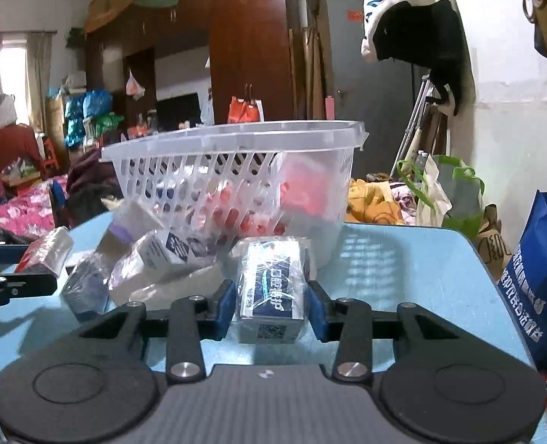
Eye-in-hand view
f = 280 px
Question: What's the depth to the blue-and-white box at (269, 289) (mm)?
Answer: About 127 mm.

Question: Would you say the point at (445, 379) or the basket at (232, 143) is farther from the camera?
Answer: The basket at (232, 143) is the more distant one.

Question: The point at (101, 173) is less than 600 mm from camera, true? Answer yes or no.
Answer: no

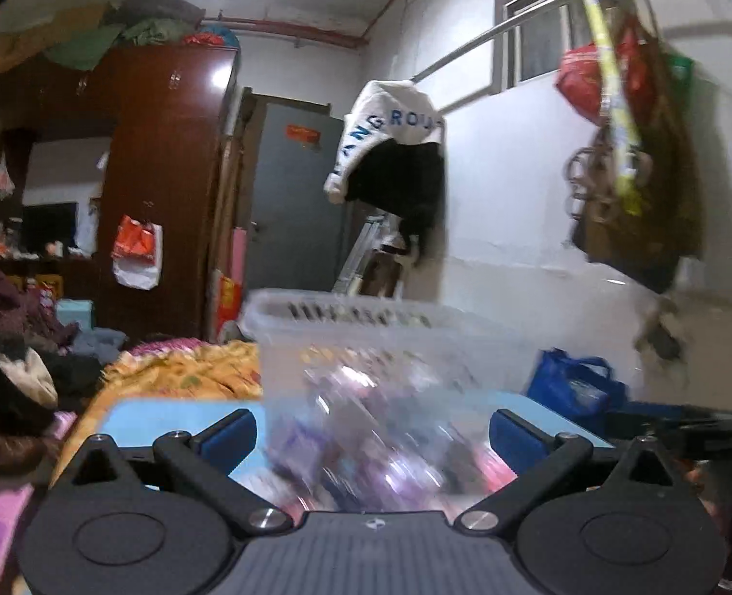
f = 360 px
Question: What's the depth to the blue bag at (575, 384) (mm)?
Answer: About 735 mm.

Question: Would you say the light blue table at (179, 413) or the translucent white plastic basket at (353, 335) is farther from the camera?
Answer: The light blue table is the more distant one.

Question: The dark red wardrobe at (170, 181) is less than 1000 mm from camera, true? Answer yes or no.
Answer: no

